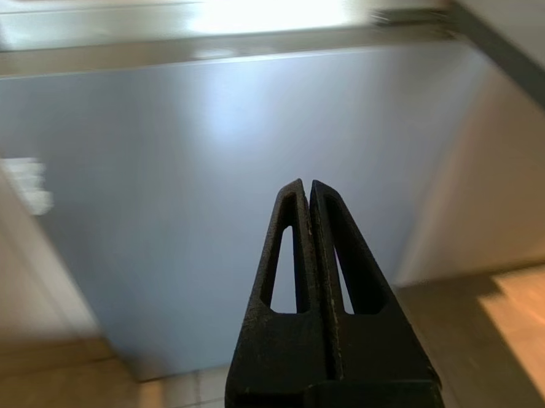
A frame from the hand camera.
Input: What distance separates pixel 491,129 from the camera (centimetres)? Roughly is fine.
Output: approx. 70 cm
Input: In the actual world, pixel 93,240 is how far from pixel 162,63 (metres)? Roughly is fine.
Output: approx. 0.29 m
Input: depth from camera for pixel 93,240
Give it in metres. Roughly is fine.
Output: approx. 0.58 m
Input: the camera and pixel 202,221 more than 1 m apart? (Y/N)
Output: N
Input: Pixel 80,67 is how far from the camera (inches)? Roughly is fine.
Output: approx. 17 in
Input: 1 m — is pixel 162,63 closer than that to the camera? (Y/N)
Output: Y
